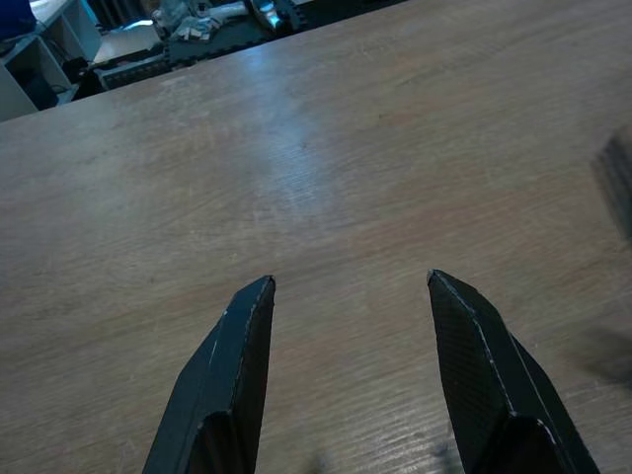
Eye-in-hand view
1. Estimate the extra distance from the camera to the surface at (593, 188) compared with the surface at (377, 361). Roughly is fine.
6cm
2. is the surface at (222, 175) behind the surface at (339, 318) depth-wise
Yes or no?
yes
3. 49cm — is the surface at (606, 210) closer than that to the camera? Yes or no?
yes
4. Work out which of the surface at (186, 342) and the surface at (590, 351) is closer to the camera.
the surface at (590, 351)
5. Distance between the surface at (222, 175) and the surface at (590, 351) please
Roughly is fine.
27cm
